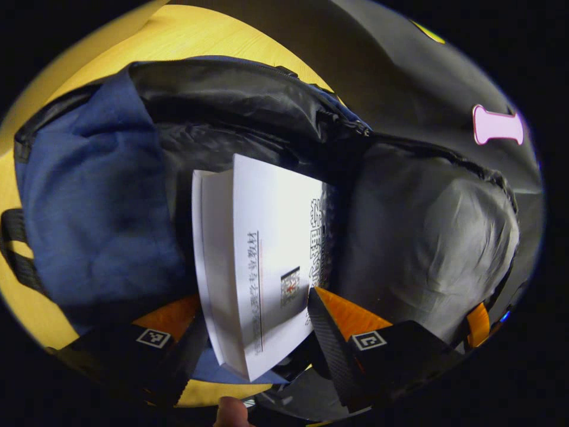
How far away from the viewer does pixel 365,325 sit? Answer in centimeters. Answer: It's 7.9 cm away.
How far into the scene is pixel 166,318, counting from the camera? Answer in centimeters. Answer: Around 7.4 cm.
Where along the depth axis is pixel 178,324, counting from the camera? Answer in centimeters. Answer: Roughly 7.1 cm.
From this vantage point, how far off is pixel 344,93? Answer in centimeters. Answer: Looks like 33.7 cm.
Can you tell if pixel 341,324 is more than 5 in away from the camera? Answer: No.
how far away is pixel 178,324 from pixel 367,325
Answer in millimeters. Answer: I'd say 102 mm.
